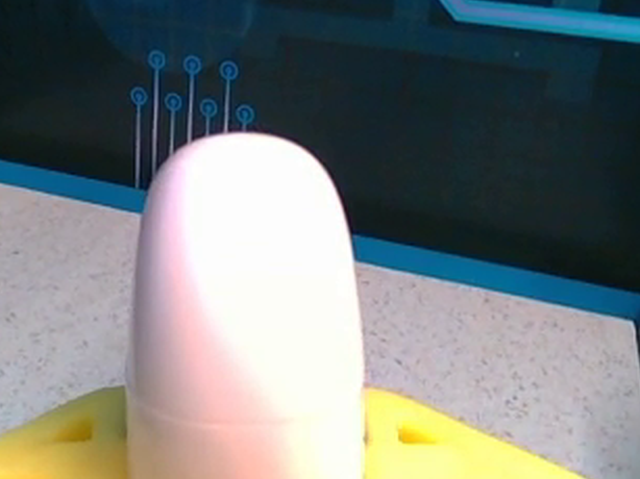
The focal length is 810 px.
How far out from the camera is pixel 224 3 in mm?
706

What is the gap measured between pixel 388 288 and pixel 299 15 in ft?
0.80

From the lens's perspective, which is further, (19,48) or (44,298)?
(19,48)

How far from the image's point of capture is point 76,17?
0.75m

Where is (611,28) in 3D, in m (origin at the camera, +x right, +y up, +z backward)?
(0.222, 0.163, -0.631)

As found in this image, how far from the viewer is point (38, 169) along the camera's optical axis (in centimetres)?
83.1

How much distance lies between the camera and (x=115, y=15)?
29.10 inches

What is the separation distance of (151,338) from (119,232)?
2.157ft

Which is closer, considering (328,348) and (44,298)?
(328,348)

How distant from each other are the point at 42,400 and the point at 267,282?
47.0cm

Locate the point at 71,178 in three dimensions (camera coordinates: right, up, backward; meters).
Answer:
(-0.259, 0.063, -0.823)

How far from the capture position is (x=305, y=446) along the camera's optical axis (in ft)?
0.21

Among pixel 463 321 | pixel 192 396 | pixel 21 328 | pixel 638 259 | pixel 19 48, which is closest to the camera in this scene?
pixel 192 396

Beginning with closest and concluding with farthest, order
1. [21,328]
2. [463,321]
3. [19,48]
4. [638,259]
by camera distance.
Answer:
1. [21,328]
2. [463,321]
3. [638,259]
4. [19,48]

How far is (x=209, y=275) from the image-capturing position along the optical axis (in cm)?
6.4

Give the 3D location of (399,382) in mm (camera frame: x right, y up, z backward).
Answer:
(50, -92, -551)

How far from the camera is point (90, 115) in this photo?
0.79 meters

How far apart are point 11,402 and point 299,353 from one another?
1.551 feet

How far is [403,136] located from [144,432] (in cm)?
66.1

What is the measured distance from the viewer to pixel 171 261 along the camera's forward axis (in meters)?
0.07

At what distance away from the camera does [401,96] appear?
698mm

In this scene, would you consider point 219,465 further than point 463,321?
No

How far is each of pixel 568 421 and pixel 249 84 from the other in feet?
1.27
